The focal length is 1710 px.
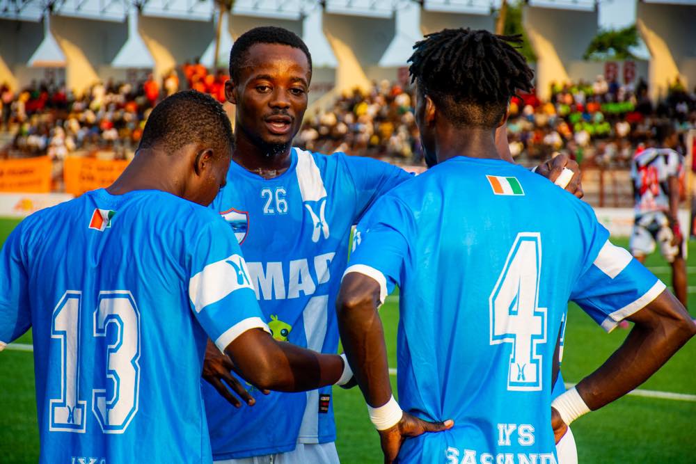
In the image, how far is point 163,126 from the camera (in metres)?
5.55

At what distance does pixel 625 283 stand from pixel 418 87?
36.5 inches

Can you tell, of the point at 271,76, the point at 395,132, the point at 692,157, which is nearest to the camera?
the point at 271,76

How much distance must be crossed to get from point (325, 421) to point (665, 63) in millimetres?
67150

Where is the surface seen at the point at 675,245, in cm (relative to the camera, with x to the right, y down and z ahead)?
(422, 18, 2209)

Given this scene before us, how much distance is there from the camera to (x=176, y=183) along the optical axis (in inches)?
215

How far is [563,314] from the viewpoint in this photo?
5437 mm

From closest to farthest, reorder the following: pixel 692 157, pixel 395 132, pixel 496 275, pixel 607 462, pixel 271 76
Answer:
pixel 496 275
pixel 271 76
pixel 607 462
pixel 692 157
pixel 395 132

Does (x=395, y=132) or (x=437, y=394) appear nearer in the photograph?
(x=437, y=394)

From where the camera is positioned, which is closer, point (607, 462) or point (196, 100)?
point (196, 100)

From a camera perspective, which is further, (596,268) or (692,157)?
(692,157)

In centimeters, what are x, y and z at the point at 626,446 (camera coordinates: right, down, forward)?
(203, 156, 1246)

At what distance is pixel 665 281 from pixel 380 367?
79.3 feet

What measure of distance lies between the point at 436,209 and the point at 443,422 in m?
0.64

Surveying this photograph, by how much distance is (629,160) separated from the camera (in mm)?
55812

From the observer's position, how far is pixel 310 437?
7109 millimetres

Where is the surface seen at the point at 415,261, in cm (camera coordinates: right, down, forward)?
(20, 9, 507)

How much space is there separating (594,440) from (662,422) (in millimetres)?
984

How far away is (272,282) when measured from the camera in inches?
278

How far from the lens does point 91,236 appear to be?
201 inches

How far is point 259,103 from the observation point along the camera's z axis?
727 centimetres

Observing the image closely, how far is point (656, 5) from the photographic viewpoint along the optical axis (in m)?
75.5

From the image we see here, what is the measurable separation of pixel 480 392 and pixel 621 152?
5260 cm
